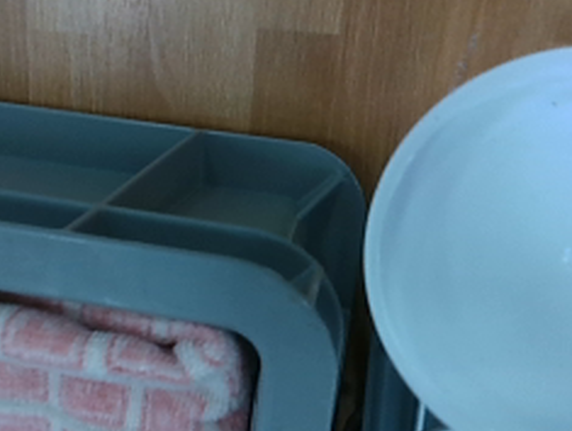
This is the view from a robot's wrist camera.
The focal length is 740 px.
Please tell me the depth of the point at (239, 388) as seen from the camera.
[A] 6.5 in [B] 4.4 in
A
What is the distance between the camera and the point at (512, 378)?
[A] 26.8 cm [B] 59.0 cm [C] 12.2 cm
C
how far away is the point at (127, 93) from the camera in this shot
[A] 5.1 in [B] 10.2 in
B
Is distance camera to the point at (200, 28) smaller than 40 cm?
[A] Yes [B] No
A
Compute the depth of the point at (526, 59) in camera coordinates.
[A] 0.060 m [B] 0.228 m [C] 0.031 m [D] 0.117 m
D
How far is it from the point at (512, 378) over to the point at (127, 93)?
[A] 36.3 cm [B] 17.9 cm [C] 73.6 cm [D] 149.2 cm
B
